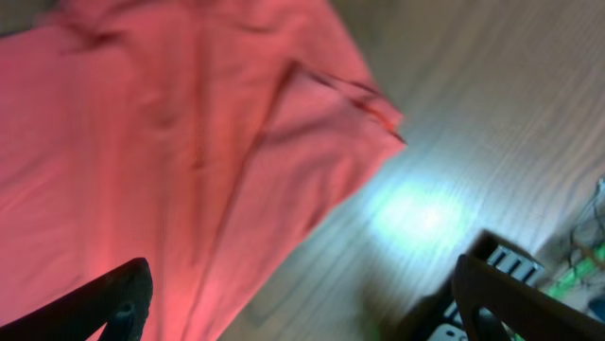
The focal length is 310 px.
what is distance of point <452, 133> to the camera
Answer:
29.4 cm.
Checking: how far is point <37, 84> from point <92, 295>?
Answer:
30.8 cm.
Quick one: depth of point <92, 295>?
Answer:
7.0 cm.
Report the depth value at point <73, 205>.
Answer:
31.8 cm.
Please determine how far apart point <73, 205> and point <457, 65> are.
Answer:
40.3 cm.
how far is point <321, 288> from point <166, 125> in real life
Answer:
24.0 cm.
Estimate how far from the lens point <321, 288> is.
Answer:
34.9 cm.
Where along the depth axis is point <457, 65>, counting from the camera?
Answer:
27.6 cm.
